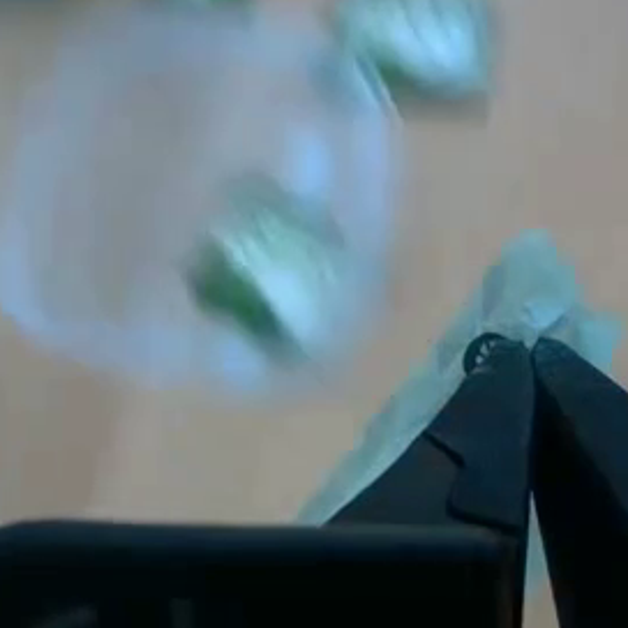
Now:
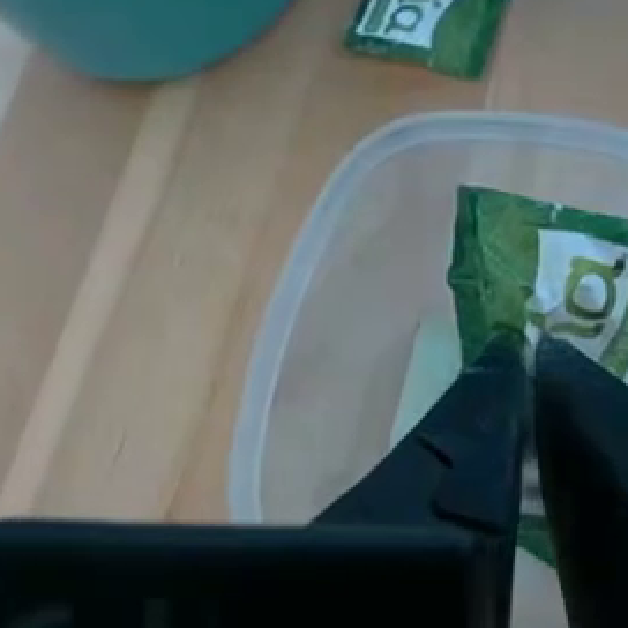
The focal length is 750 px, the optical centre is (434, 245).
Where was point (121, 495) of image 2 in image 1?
out of view
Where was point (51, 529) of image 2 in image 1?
on the gripper
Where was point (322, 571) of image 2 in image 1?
on the gripper
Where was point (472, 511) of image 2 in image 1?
on the gripper
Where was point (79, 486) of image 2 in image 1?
out of view
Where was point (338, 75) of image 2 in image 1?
out of view
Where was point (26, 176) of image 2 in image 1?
out of view
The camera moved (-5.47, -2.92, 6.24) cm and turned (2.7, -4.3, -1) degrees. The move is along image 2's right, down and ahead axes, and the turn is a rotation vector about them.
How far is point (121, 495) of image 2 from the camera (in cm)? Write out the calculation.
Match in image 1: out of view, so can't triangulate
Depth by eye ≈ 17.3 cm
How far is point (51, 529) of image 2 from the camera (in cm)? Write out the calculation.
Match in image 1: it moves with the camera, so can't triangulate
Depth by eye ≈ 3.5 cm
